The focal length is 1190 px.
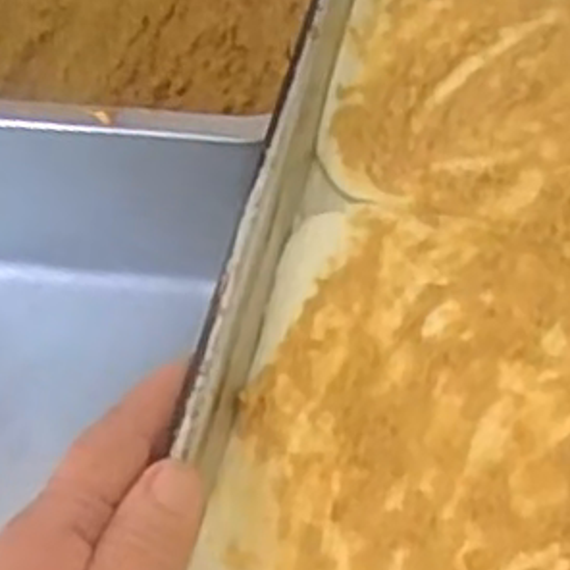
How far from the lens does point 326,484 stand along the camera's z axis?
0.36m

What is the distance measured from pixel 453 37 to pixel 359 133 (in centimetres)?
5.8

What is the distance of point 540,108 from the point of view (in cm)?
42.7

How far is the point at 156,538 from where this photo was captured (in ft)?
1.02

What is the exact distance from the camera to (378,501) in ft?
1.15

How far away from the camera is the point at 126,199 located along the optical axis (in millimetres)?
607

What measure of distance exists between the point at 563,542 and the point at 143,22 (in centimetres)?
37.1

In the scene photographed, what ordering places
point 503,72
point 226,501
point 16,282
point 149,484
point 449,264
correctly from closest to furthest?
point 149,484, point 226,501, point 449,264, point 503,72, point 16,282

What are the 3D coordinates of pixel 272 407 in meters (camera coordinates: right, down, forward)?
(-0.004, 0.037, 0.369)

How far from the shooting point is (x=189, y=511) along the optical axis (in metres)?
0.32

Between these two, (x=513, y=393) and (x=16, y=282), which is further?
(x=16, y=282)

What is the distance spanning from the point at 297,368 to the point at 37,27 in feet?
1.07

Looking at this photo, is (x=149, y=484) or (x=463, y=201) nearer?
(x=149, y=484)

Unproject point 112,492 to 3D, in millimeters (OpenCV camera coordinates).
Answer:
(-46, 55, 319)

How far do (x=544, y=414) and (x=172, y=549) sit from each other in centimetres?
12.4

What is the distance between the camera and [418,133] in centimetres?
41.8

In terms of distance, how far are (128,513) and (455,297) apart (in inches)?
5.21

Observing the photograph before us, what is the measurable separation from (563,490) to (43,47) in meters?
0.38

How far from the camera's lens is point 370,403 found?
0.37 m

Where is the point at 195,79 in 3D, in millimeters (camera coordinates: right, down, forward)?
(-45, -104, 600)

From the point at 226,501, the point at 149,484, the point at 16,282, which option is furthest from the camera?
the point at 16,282

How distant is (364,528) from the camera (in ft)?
1.14

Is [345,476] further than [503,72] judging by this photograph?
No
